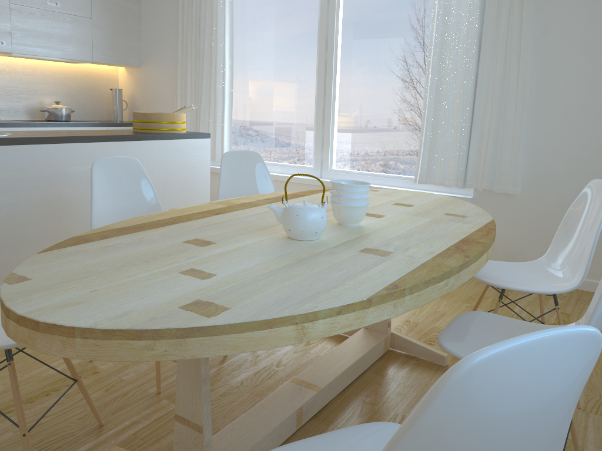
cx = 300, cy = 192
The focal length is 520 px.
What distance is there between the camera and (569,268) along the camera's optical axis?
86.3 inches

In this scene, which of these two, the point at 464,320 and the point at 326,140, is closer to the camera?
the point at 464,320

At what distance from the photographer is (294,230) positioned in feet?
5.41

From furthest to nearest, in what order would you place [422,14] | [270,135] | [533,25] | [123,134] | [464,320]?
[270,135] > [422,14] > [533,25] > [123,134] > [464,320]

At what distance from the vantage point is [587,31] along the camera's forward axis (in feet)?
11.0

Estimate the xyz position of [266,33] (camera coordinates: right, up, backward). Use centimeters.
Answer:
(-32, 148, -485)

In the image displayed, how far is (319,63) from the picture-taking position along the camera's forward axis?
4542mm

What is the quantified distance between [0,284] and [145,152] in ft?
3.77

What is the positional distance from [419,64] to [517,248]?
1579mm

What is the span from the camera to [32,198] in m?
2.79

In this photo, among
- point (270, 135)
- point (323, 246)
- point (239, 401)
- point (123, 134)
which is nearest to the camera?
point (323, 246)

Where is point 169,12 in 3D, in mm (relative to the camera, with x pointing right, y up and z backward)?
(-1359, 1871, -5383)

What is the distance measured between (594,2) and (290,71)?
8.01 ft

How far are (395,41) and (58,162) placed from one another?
2.68m

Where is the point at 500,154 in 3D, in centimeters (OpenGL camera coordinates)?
(140, 27, -367)

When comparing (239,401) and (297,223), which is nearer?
(297,223)

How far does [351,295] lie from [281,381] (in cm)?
118

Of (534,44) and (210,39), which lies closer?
(534,44)

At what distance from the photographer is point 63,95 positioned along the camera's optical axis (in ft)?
17.7

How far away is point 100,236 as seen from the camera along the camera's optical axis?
163 centimetres

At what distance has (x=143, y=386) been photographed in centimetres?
213

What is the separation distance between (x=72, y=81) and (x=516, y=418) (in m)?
5.73

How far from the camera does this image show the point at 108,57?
5.36 meters
